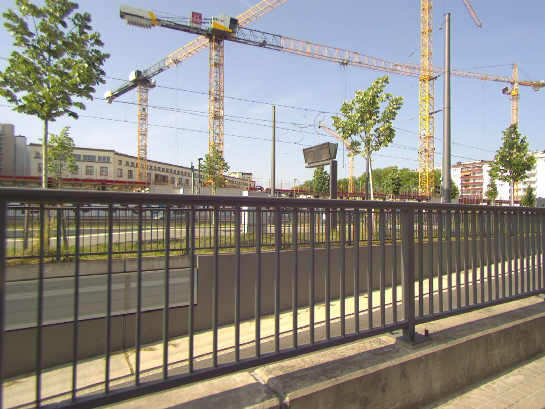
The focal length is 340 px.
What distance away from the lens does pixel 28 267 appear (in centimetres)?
587

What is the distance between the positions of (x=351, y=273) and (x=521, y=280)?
6.30 metres

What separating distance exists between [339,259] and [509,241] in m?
6.25

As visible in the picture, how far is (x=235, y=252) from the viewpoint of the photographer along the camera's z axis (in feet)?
25.8

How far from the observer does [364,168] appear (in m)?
13.9

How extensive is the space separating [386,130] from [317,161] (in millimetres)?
2815

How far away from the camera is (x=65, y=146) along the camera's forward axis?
20175mm

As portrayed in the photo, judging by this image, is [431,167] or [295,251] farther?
[431,167]

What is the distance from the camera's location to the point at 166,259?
710 centimetres

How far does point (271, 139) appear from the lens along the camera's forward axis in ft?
91.9

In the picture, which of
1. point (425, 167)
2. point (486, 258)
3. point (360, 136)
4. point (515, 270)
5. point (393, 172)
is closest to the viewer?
point (486, 258)

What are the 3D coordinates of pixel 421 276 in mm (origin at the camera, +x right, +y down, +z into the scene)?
(5096, 2372, 11483)

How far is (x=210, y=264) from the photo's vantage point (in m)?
7.56

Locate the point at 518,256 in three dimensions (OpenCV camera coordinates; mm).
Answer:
(2557, 523, 3507)

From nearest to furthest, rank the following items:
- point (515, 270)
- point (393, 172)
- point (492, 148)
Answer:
point (515, 270) < point (492, 148) < point (393, 172)

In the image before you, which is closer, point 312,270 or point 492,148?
point 312,270

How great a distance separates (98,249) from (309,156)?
28.6 ft

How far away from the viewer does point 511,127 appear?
1736 cm

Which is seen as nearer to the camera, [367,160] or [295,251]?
[295,251]

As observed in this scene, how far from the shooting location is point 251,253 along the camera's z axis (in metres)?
8.09

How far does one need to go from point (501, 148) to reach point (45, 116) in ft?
65.3

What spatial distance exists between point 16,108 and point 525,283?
922cm

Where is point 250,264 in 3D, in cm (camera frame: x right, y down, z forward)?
(-53, 139, 812)
